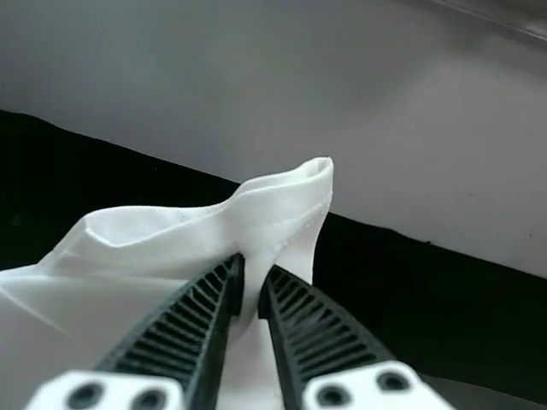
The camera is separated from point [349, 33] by 359 mm.
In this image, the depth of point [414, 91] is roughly 372 mm.
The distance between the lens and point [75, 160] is 455 mm.
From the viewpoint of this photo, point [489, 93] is 358 mm away.
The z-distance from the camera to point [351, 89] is 385 mm.
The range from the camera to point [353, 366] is 83 mm.
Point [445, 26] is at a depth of 339 mm.
